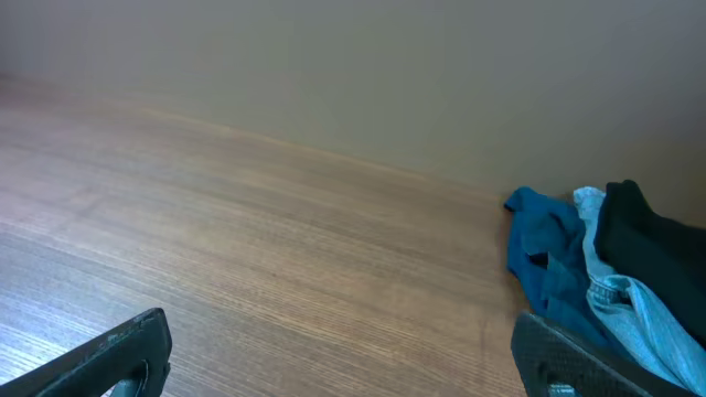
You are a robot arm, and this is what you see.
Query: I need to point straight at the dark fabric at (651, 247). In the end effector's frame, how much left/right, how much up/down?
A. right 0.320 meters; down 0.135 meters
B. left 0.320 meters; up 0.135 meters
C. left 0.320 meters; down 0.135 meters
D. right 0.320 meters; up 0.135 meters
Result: A
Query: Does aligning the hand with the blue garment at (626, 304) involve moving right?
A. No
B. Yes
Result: B
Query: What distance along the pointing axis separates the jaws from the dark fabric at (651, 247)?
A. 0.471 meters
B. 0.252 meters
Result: B
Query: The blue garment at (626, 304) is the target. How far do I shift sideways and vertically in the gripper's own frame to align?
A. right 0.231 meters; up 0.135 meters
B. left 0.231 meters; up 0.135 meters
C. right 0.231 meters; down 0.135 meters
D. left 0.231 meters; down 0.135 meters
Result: C
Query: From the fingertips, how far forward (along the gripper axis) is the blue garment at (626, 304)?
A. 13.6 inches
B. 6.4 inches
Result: B
